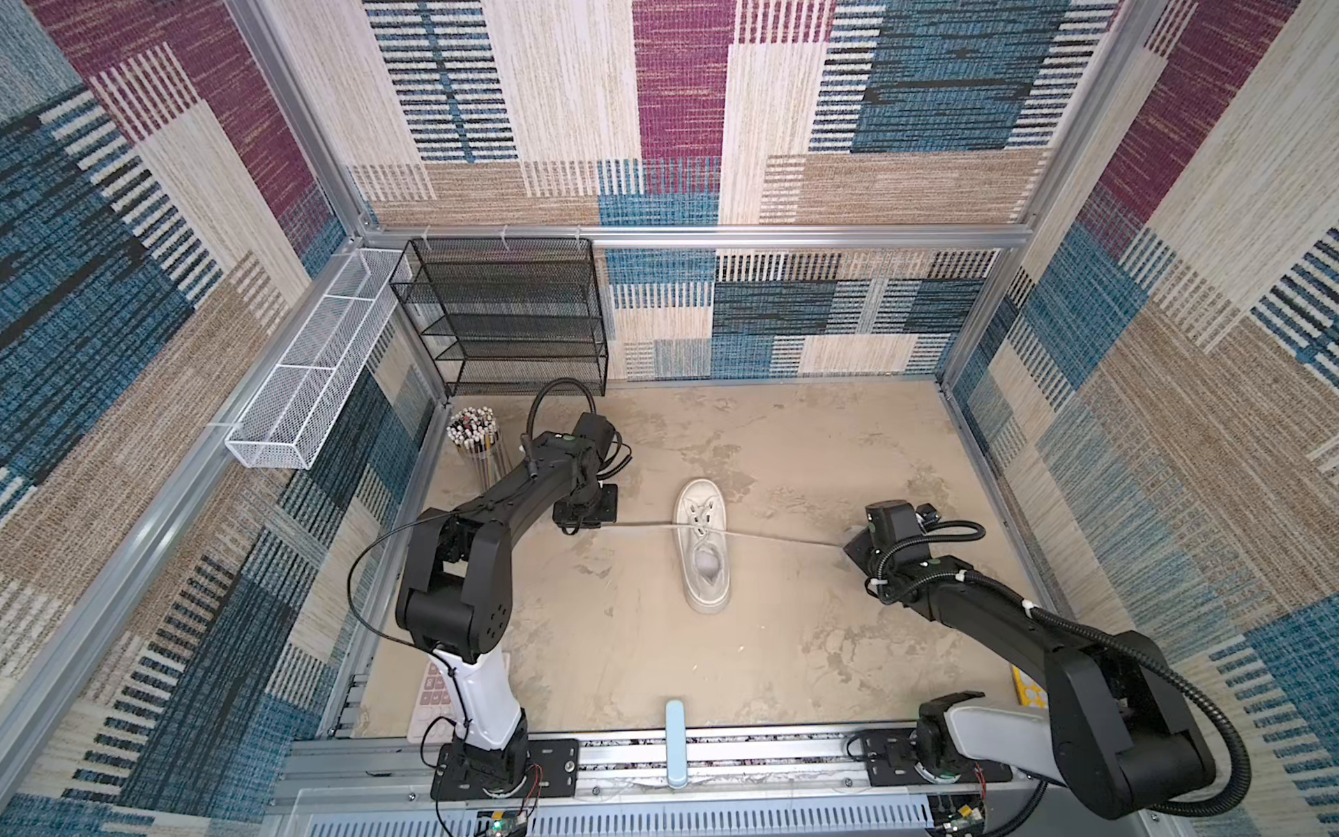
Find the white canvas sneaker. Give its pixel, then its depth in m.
(702, 530), 0.910 m
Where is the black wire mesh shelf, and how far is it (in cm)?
(505, 313), 111.4 cm
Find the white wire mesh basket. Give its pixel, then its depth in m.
(297, 401), 0.741 m
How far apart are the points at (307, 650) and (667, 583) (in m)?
0.563
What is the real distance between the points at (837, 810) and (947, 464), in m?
0.674
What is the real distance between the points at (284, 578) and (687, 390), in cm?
81.2
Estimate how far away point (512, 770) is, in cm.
66.4
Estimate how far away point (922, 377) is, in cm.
125.4
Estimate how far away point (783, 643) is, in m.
0.860
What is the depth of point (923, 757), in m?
0.722
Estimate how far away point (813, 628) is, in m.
0.872
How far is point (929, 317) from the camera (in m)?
1.145
